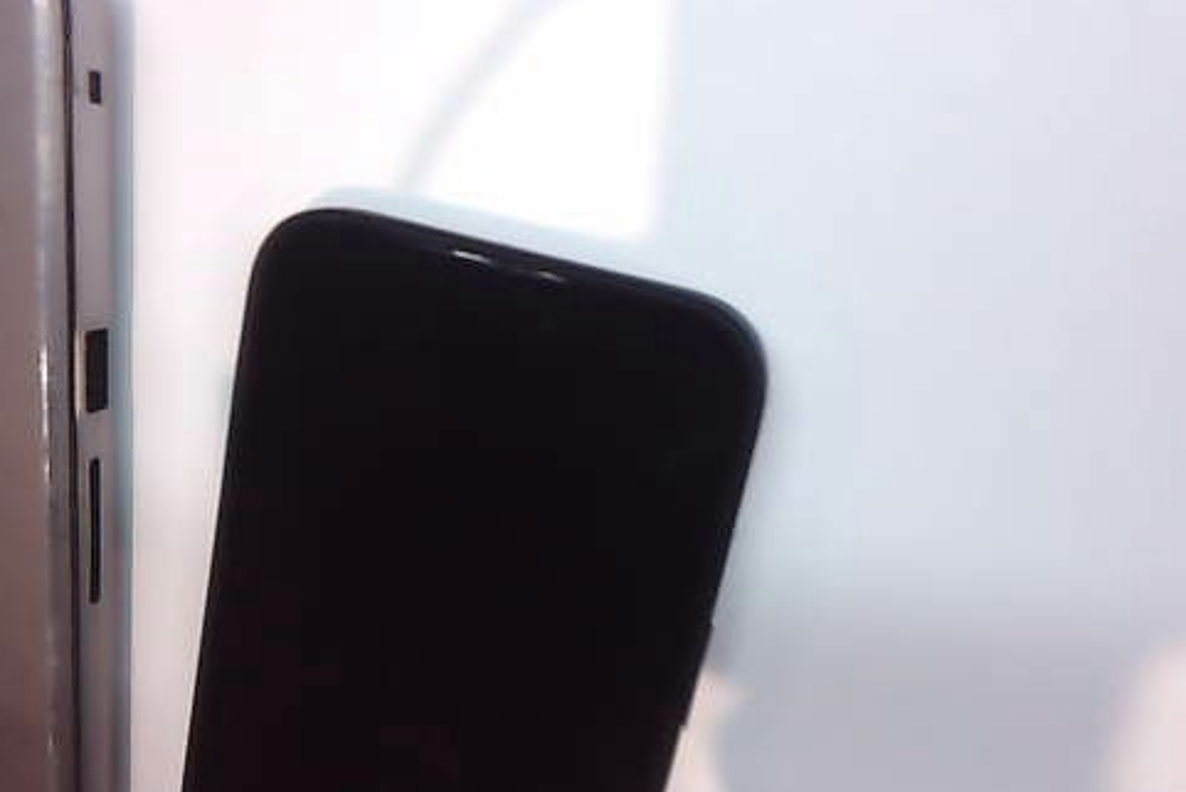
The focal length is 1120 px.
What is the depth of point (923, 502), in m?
0.168
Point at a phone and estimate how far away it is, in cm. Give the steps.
Position in the image: (464, 622)
Endpoints: (206, 617), (695, 683)
Size in pixels = sqrt((695 - 206)^2 + (683 - 617)^2) = 493 px
Real size: about 8.4 cm
Depth = focal length * real size / size in pixels = 1120 * 8.4 / 493 = 19.1 cm
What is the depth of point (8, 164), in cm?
17.4
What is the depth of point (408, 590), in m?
0.182
